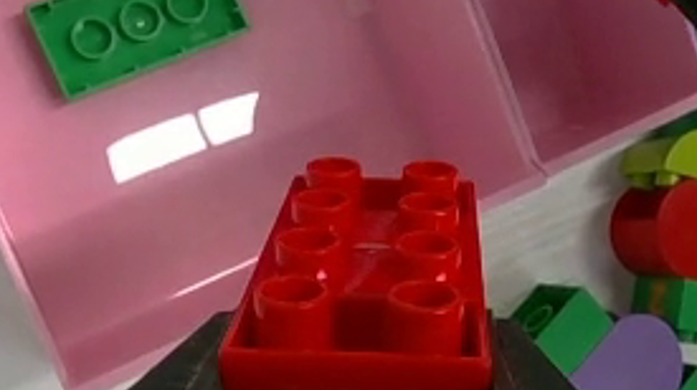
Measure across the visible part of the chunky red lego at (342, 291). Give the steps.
Actual size: about 3.4 cm
Edge pixels: (247, 287), (485, 297)
Size in pixels = sqrt((485 - 247)^2 + (297 - 287)^2) = 238 px
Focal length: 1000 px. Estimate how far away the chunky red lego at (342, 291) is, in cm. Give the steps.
Distance from the camera = focal length * actual size / size in pixels = 1000 * 3.4 / 238 = 14.3 cm
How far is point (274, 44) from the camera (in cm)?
34.3
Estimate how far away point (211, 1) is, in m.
0.329
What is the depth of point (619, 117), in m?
0.355
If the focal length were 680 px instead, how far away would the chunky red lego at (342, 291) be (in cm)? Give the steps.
Distance from the camera = focal length * actual size / size in pixels = 680 * 3.4 / 238 = 9.7 cm
